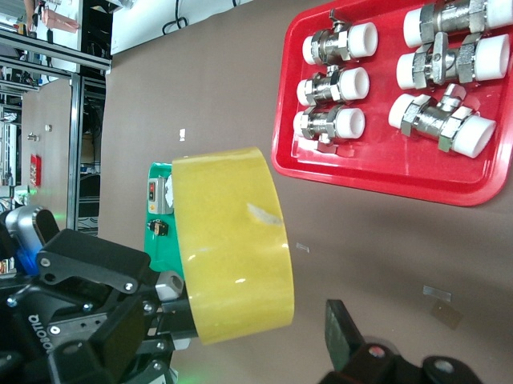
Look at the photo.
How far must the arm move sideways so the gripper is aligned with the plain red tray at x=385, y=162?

18.4 cm to the right

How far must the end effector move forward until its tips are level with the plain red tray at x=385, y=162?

Roughly 25.9 cm

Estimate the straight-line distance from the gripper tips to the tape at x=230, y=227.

Roughly 5.6 cm

